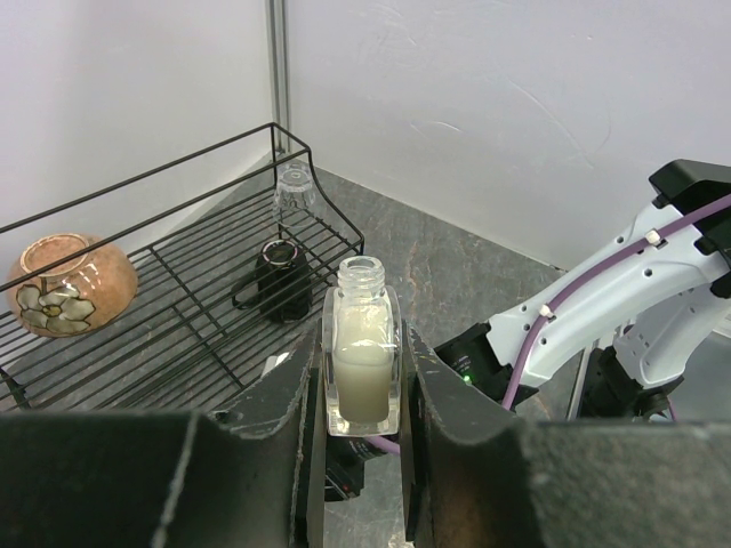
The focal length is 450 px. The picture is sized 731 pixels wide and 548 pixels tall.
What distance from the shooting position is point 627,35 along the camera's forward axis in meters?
0.606

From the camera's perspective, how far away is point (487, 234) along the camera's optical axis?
92.7 centimetres

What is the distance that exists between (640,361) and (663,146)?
363 mm

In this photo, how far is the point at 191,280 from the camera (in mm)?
724

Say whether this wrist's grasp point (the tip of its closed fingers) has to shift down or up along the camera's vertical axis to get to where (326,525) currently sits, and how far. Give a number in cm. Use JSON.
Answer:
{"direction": "down", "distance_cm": 27.5}

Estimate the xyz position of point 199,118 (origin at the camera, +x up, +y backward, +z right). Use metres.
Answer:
(0.275, -0.775, -0.301)

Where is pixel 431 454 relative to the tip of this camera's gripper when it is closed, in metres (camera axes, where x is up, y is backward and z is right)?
(-0.011, 0.076, 0.011)

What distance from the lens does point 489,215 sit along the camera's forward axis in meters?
0.898

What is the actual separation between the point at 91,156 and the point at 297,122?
45.5 centimetres

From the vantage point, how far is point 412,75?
2.581 ft

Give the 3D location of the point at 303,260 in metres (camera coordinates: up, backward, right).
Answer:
(0.021, -0.636, -0.098)

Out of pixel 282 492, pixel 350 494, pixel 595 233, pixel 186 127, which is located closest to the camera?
pixel 282 492

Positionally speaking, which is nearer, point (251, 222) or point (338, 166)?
point (251, 222)

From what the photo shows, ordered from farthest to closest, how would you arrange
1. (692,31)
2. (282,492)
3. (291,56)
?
(291,56) → (692,31) → (282,492)

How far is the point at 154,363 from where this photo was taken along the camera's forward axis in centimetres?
62.6

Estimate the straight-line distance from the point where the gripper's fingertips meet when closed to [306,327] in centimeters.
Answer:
55.5

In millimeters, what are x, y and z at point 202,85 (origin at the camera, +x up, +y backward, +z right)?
(322, -749, -286)

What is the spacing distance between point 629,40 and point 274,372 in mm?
720

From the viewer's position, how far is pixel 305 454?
3.30 inches

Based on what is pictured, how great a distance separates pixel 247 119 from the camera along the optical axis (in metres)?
0.893

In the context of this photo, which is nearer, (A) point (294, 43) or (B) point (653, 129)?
(B) point (653, 129)

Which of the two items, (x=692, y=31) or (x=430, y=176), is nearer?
(x=692, y=31)

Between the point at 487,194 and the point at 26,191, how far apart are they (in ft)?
2.404

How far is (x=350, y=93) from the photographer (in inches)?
34.18

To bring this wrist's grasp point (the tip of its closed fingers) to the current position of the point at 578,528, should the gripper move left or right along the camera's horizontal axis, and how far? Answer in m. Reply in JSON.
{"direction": "right", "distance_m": 0.017}

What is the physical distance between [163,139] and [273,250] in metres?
0.293

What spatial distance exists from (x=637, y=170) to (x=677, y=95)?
124 millimetres
